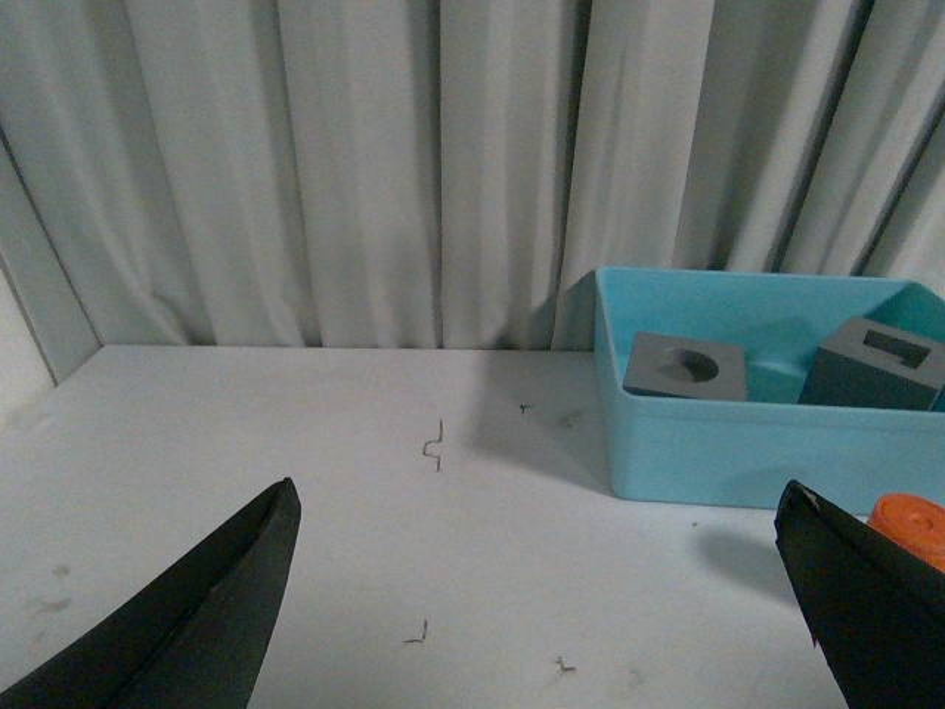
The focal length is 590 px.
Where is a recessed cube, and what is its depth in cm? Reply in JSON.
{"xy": [668, 365], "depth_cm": 48.8}
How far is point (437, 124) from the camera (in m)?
0.530
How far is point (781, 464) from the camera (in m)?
0.421
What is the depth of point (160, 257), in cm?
60.2
